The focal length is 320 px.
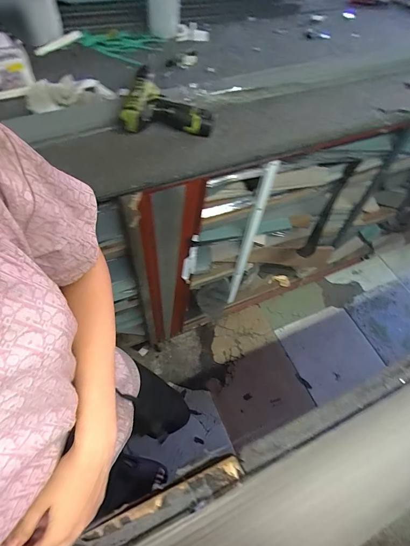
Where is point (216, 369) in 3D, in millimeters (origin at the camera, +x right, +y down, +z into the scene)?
(53, 439, 1460)

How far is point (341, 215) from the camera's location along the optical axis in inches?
48.58

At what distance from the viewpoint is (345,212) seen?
121.8cm

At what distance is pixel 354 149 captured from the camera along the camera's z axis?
37.06 inches

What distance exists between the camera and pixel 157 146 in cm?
62.1

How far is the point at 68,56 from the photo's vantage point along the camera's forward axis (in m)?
0.824

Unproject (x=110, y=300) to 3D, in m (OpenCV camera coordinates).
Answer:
(-0.124, 0.036, 0.421)

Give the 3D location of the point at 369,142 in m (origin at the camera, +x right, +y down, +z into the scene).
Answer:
(0.481, -0.384, 0.939)

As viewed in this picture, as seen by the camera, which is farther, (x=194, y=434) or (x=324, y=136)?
(x=194, y=434)

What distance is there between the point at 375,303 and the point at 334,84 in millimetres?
1276

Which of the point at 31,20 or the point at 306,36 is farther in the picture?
the point at 306,36

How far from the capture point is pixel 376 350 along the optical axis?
1515mm

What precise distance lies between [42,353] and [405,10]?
1571 mm

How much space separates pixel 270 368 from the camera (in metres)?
1.459

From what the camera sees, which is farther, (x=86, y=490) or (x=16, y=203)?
(x=86, y=490)

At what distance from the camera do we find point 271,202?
37.09 inches

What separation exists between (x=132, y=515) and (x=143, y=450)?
0.948 m

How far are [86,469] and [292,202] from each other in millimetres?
870

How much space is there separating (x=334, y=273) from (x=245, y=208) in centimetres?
105.2

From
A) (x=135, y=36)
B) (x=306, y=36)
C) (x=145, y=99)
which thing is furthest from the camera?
(x=306, y=36)

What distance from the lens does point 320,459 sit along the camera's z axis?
443 mm

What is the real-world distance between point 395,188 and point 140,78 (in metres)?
1.135

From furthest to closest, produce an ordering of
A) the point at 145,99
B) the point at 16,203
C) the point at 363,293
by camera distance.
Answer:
the point at 363,293
the point at 145,99
the point at 16,203
